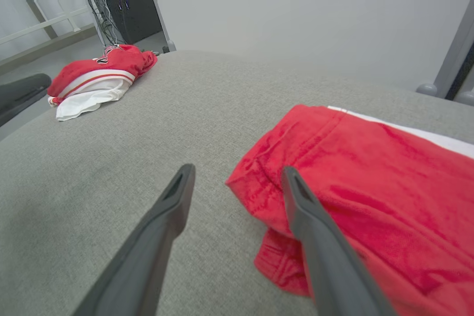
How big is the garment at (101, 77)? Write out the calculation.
Real size ≈ 21.9 cm
Edges: (48, 101), (154, 55)
Size in the image = √((154 − 48)² + (101 − 55)²) = 116 px
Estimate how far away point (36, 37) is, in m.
2.343
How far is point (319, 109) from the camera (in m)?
0.172
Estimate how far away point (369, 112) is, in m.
0.244
